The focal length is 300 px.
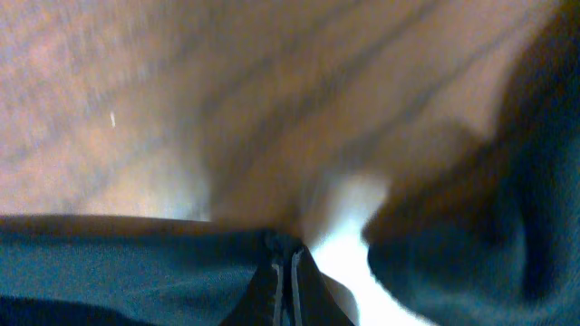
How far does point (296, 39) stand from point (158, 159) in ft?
0.180

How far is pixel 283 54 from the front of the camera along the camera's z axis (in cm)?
8.1

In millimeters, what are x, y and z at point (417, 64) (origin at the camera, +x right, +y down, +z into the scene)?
(35, -26, 79)

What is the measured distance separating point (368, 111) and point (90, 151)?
0.086 meters

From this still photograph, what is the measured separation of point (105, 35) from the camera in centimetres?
8.2

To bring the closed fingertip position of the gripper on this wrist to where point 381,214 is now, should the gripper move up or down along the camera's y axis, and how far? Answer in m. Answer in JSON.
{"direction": "up", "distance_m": 0.018}

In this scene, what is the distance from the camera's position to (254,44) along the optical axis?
8.0 cm

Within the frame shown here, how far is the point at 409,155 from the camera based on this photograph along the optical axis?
8.6 centimetres

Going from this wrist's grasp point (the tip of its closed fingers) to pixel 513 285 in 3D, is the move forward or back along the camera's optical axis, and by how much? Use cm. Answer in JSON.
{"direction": "back", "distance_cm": 2.1}

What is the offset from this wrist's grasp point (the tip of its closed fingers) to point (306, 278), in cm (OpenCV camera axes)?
(0.5, -0.7, -2.5)

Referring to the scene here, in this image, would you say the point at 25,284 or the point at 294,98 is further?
the point at 25,284

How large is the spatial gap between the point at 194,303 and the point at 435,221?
3.39 inches

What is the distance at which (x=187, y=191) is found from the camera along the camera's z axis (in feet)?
0.307

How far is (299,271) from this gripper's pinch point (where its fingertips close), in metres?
0.023

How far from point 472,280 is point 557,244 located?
2.1 cm

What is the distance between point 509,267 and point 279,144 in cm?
6.9

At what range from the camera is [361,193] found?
0.297ft

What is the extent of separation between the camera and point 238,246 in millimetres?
96

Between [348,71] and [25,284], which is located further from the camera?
[25,284]

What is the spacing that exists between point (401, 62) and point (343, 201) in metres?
0.044

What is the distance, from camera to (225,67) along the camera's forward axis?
0.270 ft

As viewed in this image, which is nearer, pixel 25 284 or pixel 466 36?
pixel 466 36

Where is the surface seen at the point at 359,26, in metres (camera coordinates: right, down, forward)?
(0.019, -0.036, 0.078)

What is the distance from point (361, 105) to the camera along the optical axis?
0.273 ft

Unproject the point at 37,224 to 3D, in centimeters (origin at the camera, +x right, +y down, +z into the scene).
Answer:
(-8.5, 2.1, 9.9)
